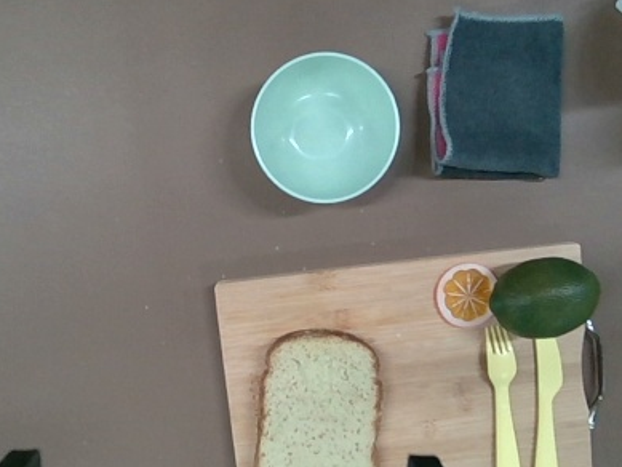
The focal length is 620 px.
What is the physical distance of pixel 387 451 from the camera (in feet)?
1.865

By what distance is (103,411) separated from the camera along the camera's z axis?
0.560m

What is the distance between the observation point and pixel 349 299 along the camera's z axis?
0.553 meters

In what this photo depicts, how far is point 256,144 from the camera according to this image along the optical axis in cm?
50.4

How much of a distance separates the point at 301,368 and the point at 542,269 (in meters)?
0.222

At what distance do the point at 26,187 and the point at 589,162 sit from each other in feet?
1.662

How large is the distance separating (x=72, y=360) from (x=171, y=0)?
1.100 feet

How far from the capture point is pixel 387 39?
55.1 cm

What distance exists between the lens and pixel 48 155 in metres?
0.537

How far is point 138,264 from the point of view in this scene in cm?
55.1

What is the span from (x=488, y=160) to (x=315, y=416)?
10.65 inches

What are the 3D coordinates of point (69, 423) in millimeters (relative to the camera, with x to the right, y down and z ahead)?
(-225, 177, 558)

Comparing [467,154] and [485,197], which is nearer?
[467,154]

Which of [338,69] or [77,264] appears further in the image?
[77,264]

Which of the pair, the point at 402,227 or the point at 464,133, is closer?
the point at 464,133

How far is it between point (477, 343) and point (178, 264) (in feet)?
0.913

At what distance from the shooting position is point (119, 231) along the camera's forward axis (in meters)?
0.548

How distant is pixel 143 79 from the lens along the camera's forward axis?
1.765 ft

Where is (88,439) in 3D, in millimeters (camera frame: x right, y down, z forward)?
(-208, 192, 561)

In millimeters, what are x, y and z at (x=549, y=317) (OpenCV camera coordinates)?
(190, 68, 507)

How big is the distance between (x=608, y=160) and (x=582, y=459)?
27.6 centimetres
